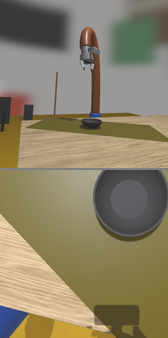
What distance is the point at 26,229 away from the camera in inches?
16.26

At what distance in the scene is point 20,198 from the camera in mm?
408

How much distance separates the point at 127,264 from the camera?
1.331 ft

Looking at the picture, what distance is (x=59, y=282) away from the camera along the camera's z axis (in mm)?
420

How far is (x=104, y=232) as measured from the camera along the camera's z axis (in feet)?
1.32

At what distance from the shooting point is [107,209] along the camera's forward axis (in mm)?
388

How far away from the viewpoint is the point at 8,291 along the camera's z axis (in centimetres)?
43.0
